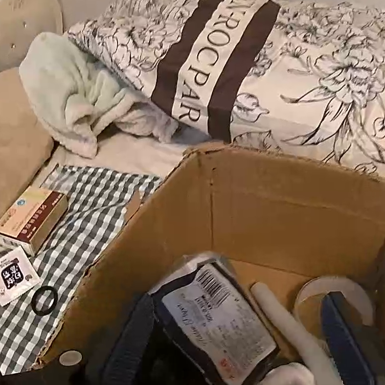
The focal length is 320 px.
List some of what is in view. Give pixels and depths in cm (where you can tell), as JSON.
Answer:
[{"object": "tape roll", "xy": [337, 284]}, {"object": "small sachet", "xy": [11, 277], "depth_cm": 34.4}, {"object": "black ring", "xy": [44, 301]}, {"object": "pale tube", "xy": [295, 326], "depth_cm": 25.6}, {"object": "open cardboard box", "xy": [300, 208], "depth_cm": 28.3}, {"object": "orange-and-white carton", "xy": [31, 218], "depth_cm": 40.0}]

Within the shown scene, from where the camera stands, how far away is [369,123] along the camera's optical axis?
406 millimetres

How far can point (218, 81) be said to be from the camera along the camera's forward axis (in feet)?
1.444

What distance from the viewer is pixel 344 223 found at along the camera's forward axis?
268 millimetres

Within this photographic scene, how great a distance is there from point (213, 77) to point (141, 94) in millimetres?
143

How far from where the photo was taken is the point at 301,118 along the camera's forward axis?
0.418 metres

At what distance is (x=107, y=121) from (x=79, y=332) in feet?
1.591

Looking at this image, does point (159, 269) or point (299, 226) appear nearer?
point (159, 269)

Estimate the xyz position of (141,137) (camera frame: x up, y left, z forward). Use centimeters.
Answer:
(11.2, 10.6, 62.9)

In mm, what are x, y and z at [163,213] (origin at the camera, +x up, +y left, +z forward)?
(-16, 23, 251)

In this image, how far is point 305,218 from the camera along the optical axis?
287 mm

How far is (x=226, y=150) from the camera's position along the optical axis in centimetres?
28.3

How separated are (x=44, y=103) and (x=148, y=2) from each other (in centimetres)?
32.7

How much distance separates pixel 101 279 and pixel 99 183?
32.7cm

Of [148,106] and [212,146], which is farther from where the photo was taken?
[148,106]

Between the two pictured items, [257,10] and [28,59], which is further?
[28,59]

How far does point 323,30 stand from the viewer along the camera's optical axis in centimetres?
50.3

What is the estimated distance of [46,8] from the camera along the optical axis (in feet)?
3.997
